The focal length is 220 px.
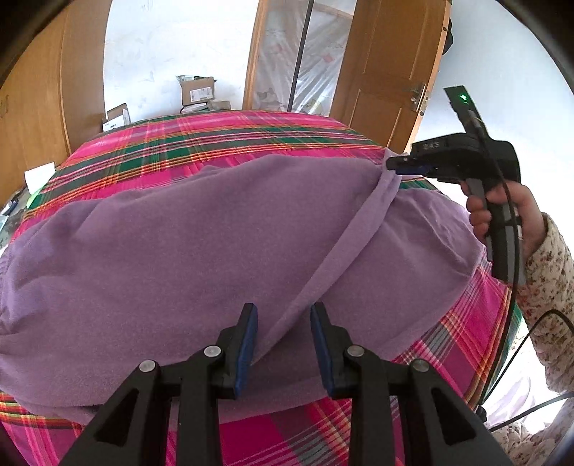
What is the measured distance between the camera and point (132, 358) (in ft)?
0.297

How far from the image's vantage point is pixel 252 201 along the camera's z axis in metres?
0.165

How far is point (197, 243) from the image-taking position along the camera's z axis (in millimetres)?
139

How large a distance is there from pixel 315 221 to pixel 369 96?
5.016ft

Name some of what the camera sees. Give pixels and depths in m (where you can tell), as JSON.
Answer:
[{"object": "plastic-covered doorway", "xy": [292, 53]}, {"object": "wooden door", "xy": [390, 64]}, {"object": "purple fleece garment", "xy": [161, 251], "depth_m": 0.129}, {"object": "floral sleeve", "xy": [549, 286]}, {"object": "black cable", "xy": [523, 341]}]

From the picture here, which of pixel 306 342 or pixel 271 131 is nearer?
pixel 306 342

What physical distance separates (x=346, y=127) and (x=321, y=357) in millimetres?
659

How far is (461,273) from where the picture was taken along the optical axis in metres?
0.189

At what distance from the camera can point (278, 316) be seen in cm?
12.8

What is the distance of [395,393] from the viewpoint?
6.1 cm

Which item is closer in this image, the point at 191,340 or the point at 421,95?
the point at 191,340

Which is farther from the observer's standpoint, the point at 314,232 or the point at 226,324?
the point at 314,232

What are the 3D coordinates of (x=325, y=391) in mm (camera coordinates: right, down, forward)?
(23, 79, 104)

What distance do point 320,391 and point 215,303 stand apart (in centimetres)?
8.0

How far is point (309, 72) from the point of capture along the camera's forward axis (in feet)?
4.562

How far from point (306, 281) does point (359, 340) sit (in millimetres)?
53

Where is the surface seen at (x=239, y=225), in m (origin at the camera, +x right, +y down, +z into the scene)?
(-0.032, -0.018, 0.154)

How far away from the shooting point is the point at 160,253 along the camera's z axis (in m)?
0.128
